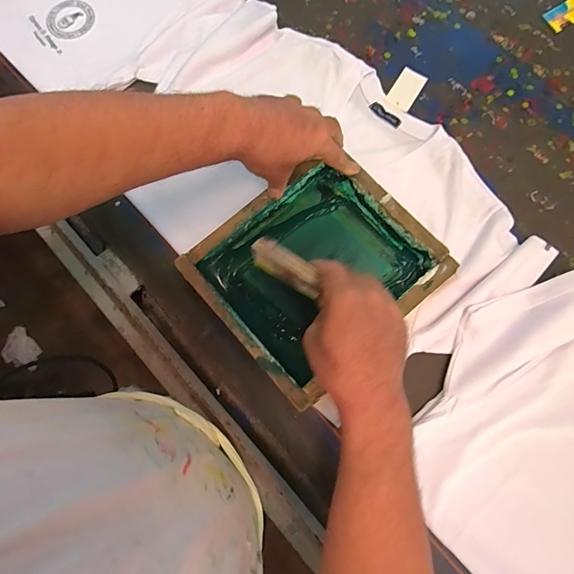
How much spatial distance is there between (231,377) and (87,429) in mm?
207

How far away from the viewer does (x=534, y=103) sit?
1.796ft

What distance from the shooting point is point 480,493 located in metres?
0.427

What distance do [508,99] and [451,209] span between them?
0.208m

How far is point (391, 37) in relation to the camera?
1.898 feet

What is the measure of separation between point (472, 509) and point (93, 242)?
0.612 meters

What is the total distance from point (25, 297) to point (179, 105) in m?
1.492

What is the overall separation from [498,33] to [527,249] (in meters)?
0.356

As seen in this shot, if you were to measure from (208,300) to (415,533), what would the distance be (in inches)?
12.21

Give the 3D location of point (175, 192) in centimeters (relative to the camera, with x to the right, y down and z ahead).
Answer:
(-15.1, -12.8, 50.4)

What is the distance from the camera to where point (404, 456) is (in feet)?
0.964

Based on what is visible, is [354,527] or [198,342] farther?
[198,342]

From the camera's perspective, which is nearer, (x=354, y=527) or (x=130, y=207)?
(x=354, y=527)

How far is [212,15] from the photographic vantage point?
562mm

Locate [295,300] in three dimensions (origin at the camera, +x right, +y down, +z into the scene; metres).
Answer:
(0.011, 0.019, 0.498)

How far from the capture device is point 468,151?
535 mm

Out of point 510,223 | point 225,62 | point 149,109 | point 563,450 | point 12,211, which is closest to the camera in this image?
point 12,211

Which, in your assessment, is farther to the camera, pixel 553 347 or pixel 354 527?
pixel 553 347

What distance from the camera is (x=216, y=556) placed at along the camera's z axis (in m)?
0.301

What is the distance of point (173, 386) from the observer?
0.480 meters

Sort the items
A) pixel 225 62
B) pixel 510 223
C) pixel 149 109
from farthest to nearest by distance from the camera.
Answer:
pixel 225 62 → pixel 510 223 → pixel 149 109

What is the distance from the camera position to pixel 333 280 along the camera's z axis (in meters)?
0.332

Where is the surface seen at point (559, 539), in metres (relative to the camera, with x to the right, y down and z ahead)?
(0.299, 0.277, 0.408)
